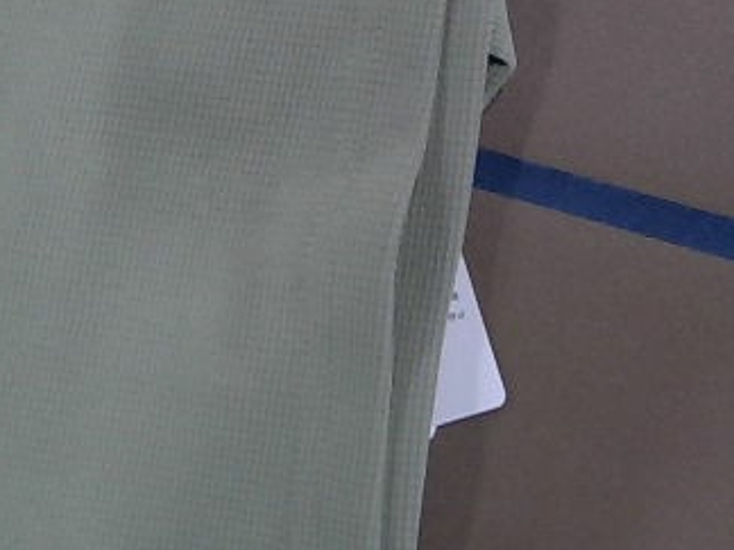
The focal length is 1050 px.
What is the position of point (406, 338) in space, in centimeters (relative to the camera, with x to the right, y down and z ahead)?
(0.9, 1.4, 24.3)

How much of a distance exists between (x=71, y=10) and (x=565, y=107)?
4.82 inches

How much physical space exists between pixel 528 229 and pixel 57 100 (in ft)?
0.387

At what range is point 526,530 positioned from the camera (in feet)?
0.831

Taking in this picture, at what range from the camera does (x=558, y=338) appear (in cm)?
25.2

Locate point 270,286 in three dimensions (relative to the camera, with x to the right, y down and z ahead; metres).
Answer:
(-0.022, 0.002, 0.247)

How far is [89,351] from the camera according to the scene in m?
0.254

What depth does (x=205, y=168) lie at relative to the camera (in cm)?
24.9

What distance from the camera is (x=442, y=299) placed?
241mm

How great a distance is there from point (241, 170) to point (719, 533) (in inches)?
5.52

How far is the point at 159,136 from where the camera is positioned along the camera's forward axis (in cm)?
24.9

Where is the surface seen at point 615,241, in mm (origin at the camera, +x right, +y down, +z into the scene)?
(59, -8, 249)

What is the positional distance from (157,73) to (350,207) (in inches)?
2.22

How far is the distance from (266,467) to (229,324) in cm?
3.4

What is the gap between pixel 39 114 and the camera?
255mm

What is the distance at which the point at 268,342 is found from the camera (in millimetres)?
247

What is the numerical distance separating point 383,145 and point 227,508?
9.1 cm

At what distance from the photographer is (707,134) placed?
245mm
